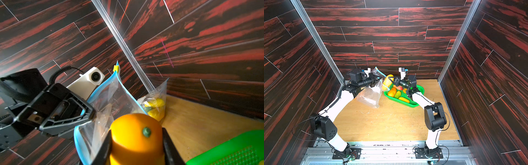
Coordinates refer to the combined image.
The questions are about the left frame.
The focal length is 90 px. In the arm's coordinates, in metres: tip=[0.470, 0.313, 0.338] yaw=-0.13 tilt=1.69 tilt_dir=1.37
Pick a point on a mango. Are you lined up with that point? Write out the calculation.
Mango: pixel (134, 139)
Spot straight below the gripper: (134, 134)
Gap right in the image ≈ 0.009 m
Gap up in the image ≈ -0.019 m
Image right, in the arm's axes = (cos(yaw), sin(yaw)) = (cos(-0.13), sin(-0.13)) = (0.992, -0.130)
Image up, in the arm's axes = (-sin(yaw), cos(yaw)) = (0.130, 0.992)
Move = gap right * image right + gap up * image up = 0.009 * (0.992, -0.130) + (-0.019) * (0.130, 0.992) = (0.006, -0.020) m
Target = tip + move = (0.470, 0.313) + (0.006, -0.020) = (0.476, 0.293) m
Length of the move = sqrt(0.006^2 + (-0.020)^2) = 0.021 m
Lined up (within 0.02 m)? 0.021 >= 0.02, so no
